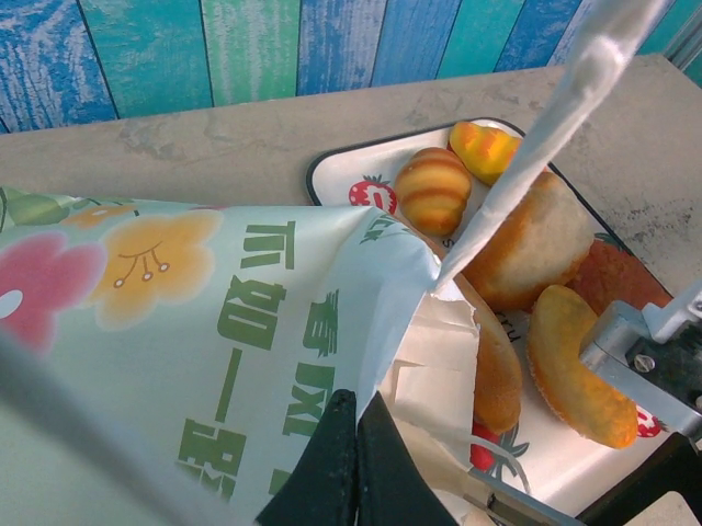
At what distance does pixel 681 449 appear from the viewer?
17.2 cm

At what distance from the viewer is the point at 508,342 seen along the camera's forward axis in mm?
302

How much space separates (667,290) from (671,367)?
1.138 feet

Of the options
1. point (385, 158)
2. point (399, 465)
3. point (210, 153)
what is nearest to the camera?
point (399, 465)

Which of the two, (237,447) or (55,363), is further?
(55,363)

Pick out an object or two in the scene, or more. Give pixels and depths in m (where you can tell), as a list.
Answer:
- long roll (576, 363)
- round bun (538, 247): 0.328 m
- striped bun (430, 190): 0.376 m

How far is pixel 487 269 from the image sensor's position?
334 mm

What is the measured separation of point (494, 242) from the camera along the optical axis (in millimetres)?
336

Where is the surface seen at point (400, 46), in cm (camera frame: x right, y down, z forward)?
(5.6, -25.3, 49.7)

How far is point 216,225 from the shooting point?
0.26 metres

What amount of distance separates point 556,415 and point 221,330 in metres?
0.26

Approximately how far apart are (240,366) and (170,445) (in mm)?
53

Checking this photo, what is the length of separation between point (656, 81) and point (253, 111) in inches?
23.28

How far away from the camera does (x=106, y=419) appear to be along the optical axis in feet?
0.74

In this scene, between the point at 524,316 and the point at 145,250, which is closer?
the point at 145,250

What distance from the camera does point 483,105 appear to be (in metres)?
0.52

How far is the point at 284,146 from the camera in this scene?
433 millimetres

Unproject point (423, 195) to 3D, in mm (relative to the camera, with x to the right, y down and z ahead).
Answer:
(62, -60, 378)
